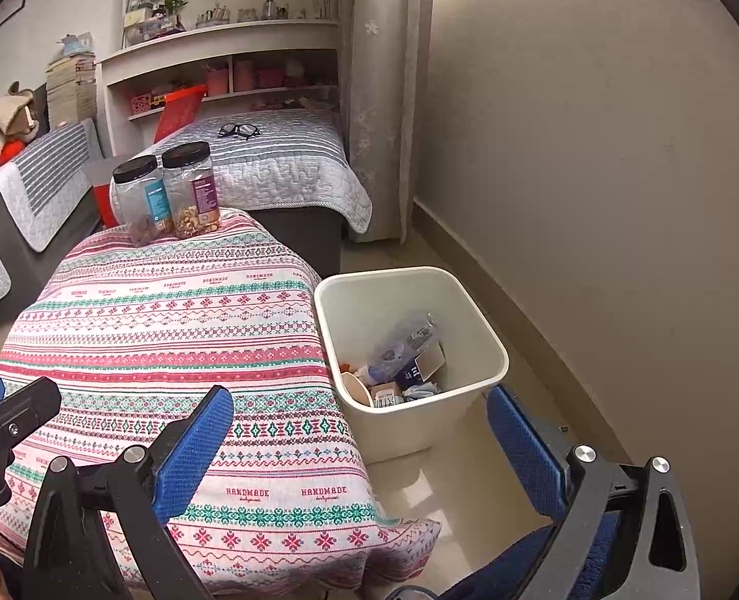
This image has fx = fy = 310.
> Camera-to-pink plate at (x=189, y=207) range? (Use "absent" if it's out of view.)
absent
> Where in the image can you see the cream waste bin? (Use "absent" if it's out of view.)
(x=484, y=336)
> Along the viewing direction, how far away is the wall at (x=591, y=174)? (Use "absent" if it's out of view.)
45.0 cm
> Find the depth of point (x=175, y=64).
68.9 cm
